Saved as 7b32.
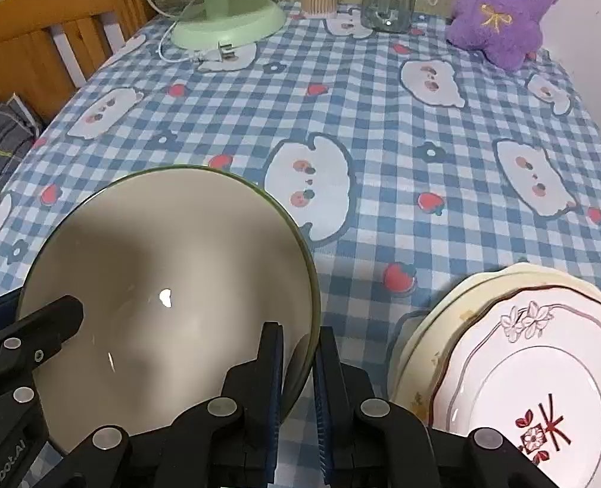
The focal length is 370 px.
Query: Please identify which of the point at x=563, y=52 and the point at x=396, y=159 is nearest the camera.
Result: the point at x=396, y=159
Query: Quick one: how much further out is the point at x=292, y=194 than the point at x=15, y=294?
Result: 172 mm
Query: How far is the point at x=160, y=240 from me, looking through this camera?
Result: 167 mm
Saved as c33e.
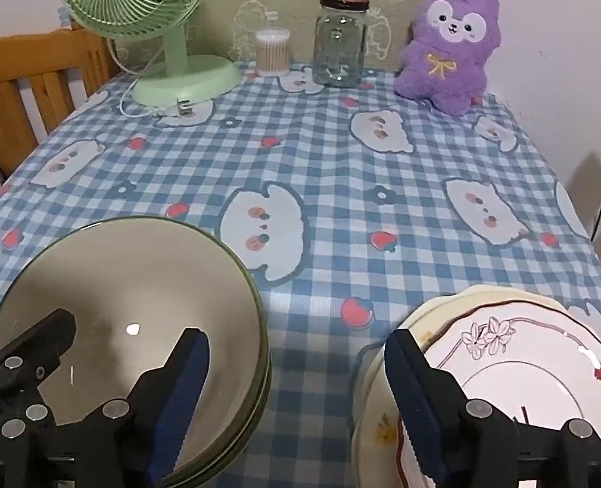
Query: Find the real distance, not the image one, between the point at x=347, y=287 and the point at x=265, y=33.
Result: 424 mm
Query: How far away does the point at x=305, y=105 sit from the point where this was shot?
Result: 474 mm
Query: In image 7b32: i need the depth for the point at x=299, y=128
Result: 340 mm
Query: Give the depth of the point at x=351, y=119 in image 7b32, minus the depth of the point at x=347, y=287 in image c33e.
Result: 73 mm
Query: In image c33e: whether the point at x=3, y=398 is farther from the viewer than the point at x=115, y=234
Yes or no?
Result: no
